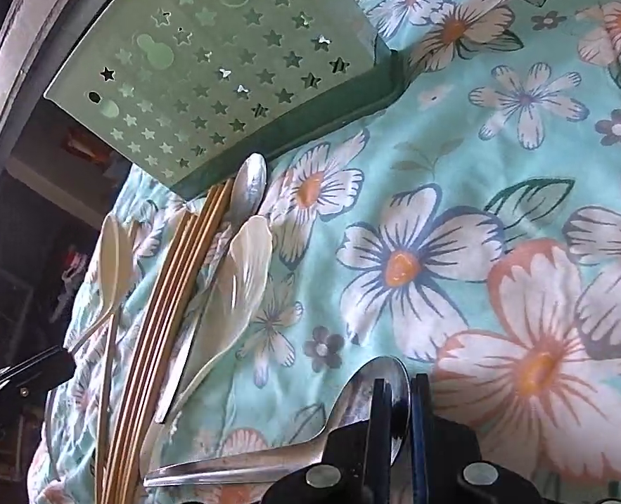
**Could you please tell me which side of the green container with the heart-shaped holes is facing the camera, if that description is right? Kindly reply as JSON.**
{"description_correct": false, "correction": "The visible side of the green container has mostly star-shaped holes, not heart-shaped ones."}

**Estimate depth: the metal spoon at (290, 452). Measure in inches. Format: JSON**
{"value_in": 5.9}

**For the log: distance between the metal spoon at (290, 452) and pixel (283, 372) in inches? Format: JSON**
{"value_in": 1.3}

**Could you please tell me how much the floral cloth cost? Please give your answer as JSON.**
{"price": null, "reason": "I'm sorry, but the cost of the cloth can't be told from the photo."}

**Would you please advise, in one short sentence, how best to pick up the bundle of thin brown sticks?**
Please grip the sticks together gently around the middle so that none of them slip out.

